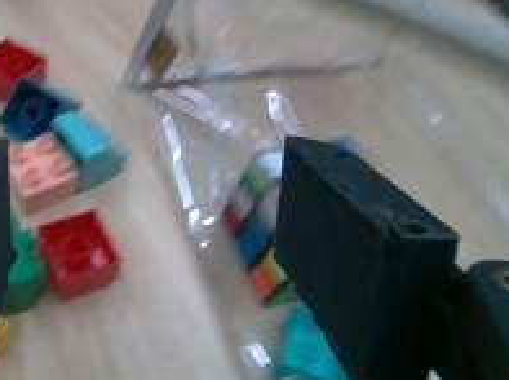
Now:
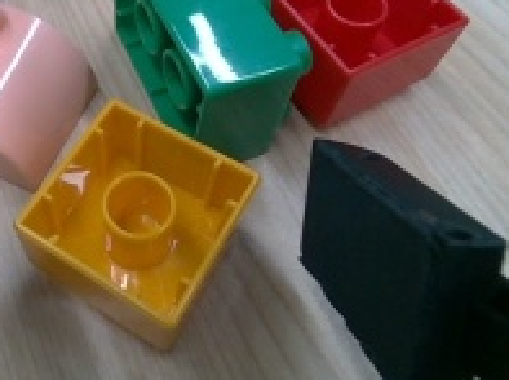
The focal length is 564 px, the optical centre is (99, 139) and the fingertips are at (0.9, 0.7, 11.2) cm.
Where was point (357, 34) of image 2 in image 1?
[74, 261]
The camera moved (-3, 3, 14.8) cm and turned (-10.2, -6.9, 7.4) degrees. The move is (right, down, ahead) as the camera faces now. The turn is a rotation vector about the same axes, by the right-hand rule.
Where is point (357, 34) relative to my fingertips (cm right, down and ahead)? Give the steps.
Match in image 1: (74, 261)
Lens distortion: small
Without the rotation = (74, 261) rotated by (10.2, 6.9, -7.4) degrees = (151, 157)
Shift in x = 151 − 357 = -206 px
Pixels from centre = 151 − 99 = 52 px
Depth = (focal length × move right − pixels from centre × move ahead) ÷ shift = (564 × (-3) − 52 × 14.8) ÷ (-206) = (-1692 − 769.6) ÷ (-206) = -2461.6 ÷ (-206) = 11.9 cm
Right of the camera = (x − centre x) × depth ÷ focal length = (357 − 99) × 11.9 ÷ 564 = 5.4 cm
Down from the camera = (y − centre y) × depth ÷ focal length = (34 − 139) × 11.9 ÷ 564 = -2.2 cm
From the fingertips = (right, down, depth) − fingertips = (5.4, -2.2, 11.9) − (0.9, 0.7, 11.2) = (4.5, -2.9, 0.7) cm
If I closed now, would that point be between the fingertips? no
